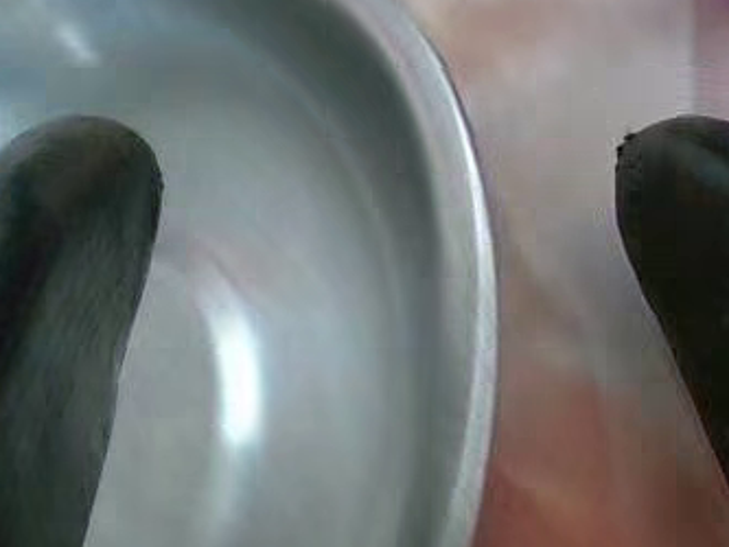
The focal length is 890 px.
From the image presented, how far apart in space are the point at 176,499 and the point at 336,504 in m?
0.027

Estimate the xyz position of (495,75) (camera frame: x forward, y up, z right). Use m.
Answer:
(0.142, 0.031, 0.021)

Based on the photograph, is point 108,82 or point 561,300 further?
point 108,82

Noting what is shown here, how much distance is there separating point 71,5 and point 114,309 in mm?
115

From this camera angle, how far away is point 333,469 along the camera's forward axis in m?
0.117

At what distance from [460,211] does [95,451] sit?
0.198 ft

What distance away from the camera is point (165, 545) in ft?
0.408

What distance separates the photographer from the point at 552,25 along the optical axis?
0.145 metres

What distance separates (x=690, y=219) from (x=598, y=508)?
0.034 meters

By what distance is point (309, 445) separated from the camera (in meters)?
0.121

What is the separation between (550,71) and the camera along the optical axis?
138 millimetres

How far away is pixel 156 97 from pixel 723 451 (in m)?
0.131

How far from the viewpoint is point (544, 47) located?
0.143 m

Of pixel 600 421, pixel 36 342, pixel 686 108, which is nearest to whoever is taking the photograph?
pixel 36 342

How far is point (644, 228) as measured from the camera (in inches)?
3.56

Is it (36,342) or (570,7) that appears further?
(570,7)

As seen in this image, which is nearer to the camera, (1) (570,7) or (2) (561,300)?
(2) (561,300)

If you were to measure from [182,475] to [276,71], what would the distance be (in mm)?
72

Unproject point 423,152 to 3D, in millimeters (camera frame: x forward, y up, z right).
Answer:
(127, 17, 8)

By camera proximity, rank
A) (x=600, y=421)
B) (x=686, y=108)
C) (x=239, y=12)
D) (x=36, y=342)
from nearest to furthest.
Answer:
(x=36, y=342) → (x=600, y=421) → (x=686, y=108) → (x=239, y=12)

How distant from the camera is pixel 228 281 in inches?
5.66

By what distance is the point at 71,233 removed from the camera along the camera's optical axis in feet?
0.237

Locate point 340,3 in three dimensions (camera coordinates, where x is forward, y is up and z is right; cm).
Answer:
(14.4, 4.3, -0.4)
